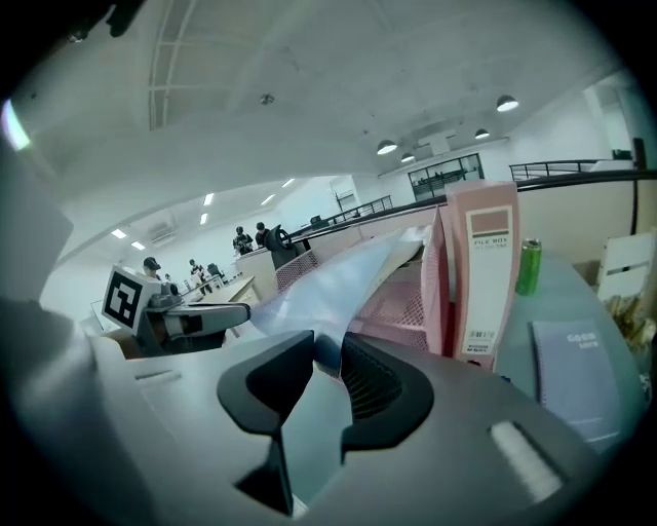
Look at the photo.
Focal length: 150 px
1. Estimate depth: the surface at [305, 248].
Around 1.058 m.
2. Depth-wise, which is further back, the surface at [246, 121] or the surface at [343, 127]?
The surface at [343, 127] is deeper.
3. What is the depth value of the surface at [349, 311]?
Looks like 0.109 m.
